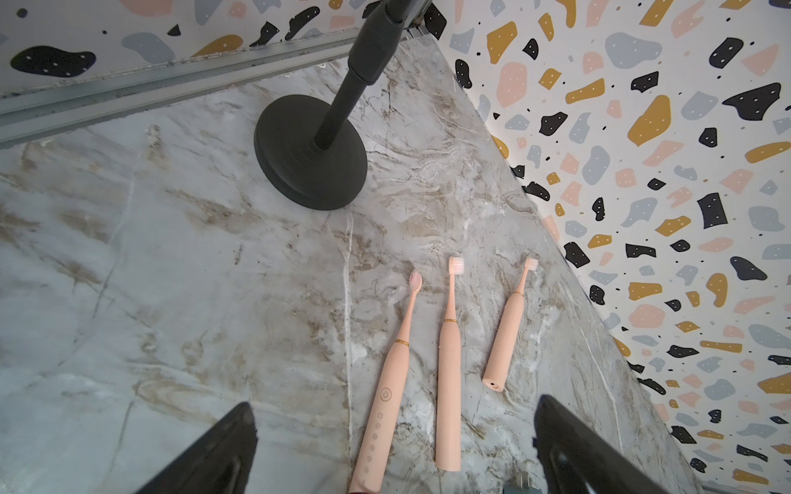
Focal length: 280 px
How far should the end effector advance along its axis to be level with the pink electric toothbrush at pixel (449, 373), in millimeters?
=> 146 mm
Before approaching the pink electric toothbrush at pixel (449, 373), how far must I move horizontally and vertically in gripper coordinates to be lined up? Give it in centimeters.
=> 6.1 cm to the right / 14.6 cm down
